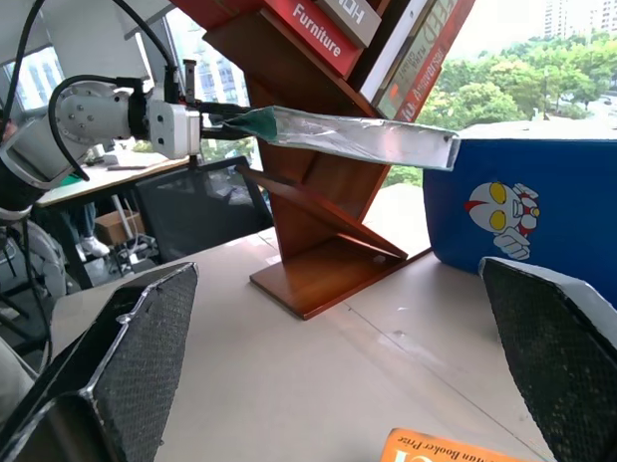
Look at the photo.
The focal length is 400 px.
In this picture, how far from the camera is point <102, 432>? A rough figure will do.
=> Roughly 6 centimetres.
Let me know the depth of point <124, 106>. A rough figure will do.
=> Looks like 36 centimetres.
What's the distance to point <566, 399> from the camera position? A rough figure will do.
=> I'd estimate 7 centimetres.
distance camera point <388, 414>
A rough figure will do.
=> About 32 centimetres.
